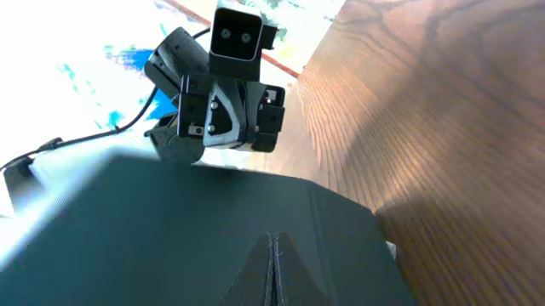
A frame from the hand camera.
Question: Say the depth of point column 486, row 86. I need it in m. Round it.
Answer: About 0.23 meters

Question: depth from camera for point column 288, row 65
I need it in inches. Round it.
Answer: About 44 inches

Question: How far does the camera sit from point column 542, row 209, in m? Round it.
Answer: About 0.16 meters

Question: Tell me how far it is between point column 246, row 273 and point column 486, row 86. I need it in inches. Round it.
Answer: About 10 inches

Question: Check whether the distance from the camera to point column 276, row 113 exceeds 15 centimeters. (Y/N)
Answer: Y

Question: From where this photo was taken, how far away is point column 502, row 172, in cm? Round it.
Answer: About 19 centimeters

